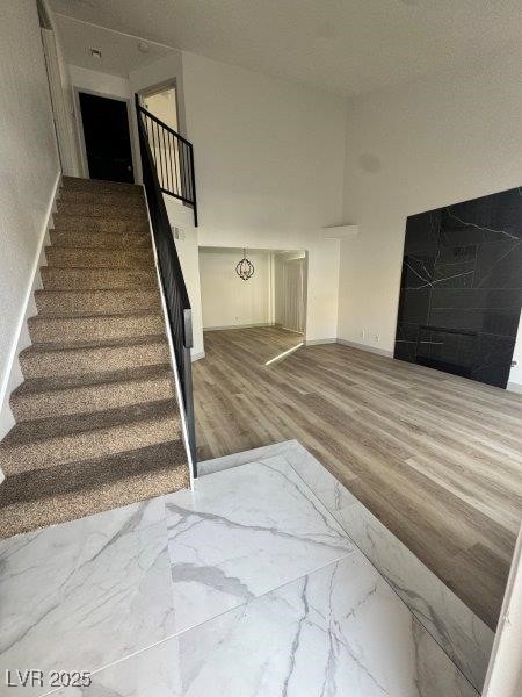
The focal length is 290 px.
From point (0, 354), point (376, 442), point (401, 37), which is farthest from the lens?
point (401, 37)

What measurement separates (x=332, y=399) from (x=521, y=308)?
2612mm

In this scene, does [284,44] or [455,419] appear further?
[284,44]

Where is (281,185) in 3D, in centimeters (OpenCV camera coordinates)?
(38, -307, 537)

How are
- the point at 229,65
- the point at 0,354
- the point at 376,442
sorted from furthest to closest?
1. the point at 229,65
2. the point at 376,442
3. the point at 0,354

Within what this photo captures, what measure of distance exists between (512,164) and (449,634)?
4.78m

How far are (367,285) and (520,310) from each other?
251cm

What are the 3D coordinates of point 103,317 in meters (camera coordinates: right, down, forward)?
(-1.37, -0.27, 2.49)

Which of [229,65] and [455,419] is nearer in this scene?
[455,419]

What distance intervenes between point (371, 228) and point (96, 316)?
503 centimetres

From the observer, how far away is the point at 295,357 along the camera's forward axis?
5.42 metres

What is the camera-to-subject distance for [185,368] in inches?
69.6

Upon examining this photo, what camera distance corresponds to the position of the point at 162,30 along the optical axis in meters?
3.97

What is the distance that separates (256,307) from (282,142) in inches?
177

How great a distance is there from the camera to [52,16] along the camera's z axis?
157 inches

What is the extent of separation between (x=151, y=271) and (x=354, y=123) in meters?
5.18

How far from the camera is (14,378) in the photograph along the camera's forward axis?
197cm

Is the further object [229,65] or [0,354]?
[229,65]

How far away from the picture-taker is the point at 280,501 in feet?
5.96

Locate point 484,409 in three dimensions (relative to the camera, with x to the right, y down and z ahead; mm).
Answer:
(2504, 683, 3201)

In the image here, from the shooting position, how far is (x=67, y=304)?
8.40 feet

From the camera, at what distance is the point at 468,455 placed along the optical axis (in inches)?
92.9

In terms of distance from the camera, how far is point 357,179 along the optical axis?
5578 millimetres
